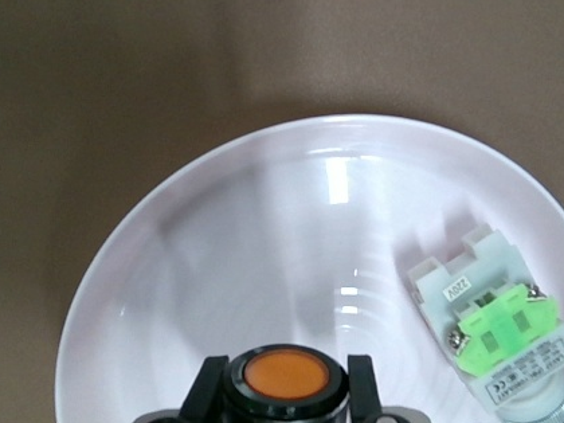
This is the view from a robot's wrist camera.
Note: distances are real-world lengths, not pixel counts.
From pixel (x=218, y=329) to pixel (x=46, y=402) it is 6.4cm.
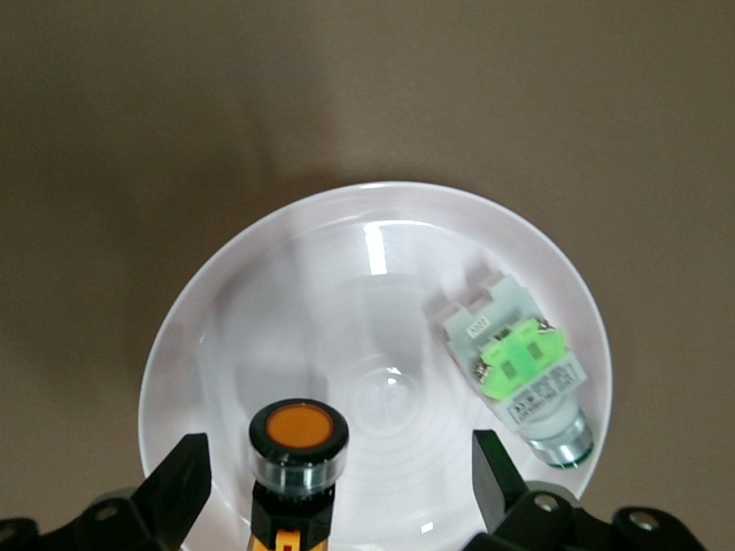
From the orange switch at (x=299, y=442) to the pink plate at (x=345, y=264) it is 6.6cm.
